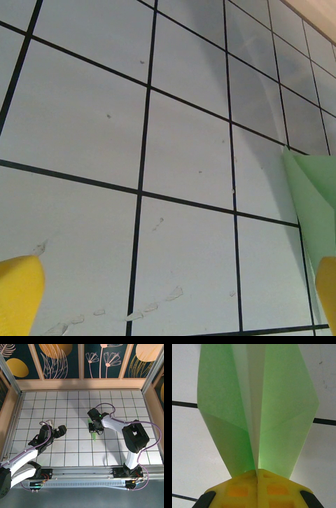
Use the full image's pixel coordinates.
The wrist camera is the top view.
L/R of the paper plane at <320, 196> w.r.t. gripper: right
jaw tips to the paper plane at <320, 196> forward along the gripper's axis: 17.0cm
